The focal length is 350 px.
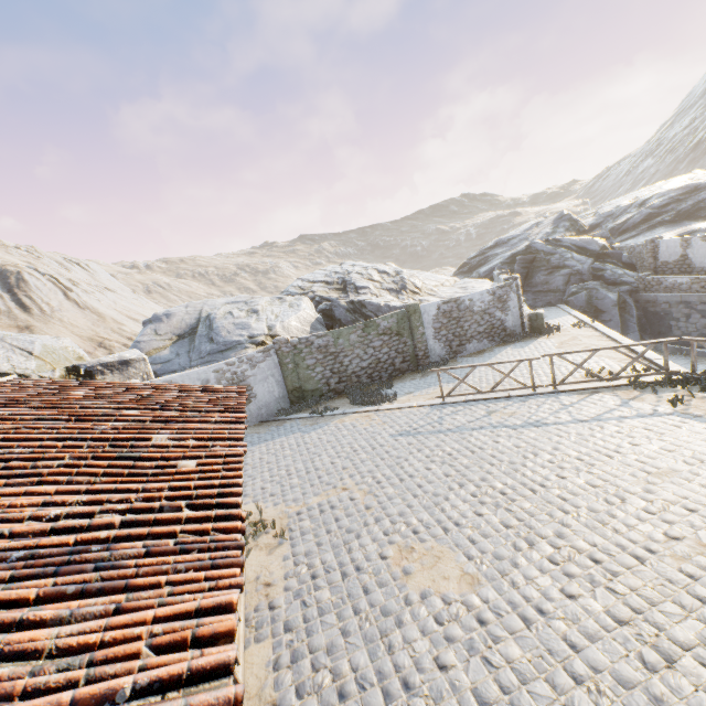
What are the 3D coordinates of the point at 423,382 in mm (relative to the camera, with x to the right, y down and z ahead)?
(3017, 1259, 15203)

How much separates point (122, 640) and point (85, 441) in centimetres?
317

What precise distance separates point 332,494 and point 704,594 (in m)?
6.40

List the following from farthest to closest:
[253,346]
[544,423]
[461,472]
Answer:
[253,346]
[544,423]
[461,472]

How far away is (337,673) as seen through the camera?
14.9ft

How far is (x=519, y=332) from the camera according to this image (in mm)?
18594

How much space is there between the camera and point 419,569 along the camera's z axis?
5820 millimetres

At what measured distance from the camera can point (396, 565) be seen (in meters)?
6.02

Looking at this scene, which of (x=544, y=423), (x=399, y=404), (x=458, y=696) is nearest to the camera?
(x=458, y=696)

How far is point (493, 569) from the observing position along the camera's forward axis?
550cm

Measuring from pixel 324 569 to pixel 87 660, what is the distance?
5.27 metres

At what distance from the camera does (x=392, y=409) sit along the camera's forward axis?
12969 millimetres

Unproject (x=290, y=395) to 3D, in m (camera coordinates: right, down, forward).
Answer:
(-2.76, 1.88, 15.63)

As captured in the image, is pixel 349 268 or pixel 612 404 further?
pixel 349 268

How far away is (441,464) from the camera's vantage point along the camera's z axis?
28.5 feet

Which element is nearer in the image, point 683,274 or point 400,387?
point 400,387

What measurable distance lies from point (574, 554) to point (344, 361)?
1168 centimetres

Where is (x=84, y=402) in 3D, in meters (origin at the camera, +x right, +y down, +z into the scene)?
(-4.24, 0.77, 5.57)

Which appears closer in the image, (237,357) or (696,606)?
(696,606)

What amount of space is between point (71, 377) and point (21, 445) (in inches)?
423

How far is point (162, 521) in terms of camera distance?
111 inches

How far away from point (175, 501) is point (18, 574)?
3.63 feet

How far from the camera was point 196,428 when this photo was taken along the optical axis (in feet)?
16.2
